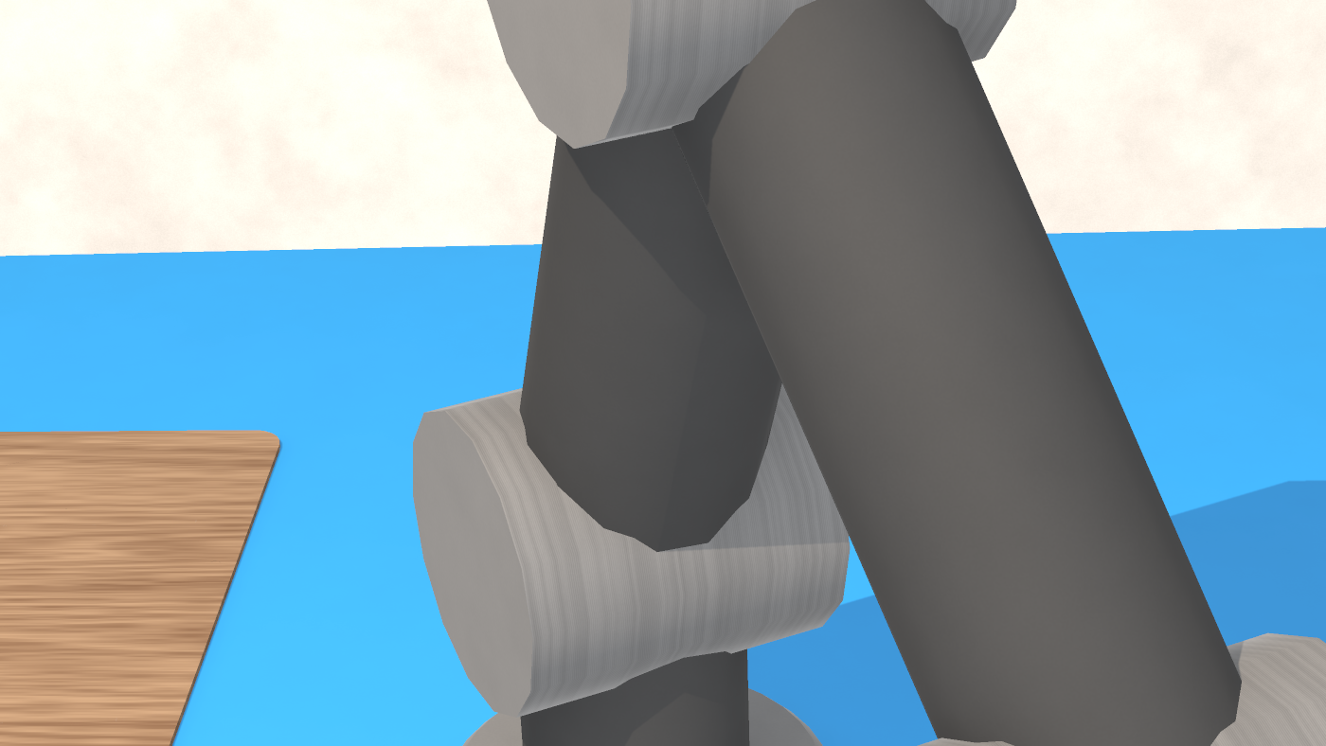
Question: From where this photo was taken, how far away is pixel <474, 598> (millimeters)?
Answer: The depth is 907mm.

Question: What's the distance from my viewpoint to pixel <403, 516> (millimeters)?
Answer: I'd say 1215mm.

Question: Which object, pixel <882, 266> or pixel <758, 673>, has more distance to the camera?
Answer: That's pixel <758, 673>.

